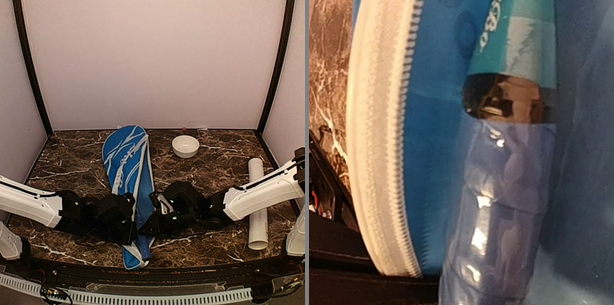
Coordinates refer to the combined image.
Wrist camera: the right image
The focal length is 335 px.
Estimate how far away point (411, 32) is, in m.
0.063
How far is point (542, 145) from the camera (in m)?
0.074
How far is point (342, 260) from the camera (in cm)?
9.8
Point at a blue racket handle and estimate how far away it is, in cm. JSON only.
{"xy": [490, 257], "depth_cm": 7.7}
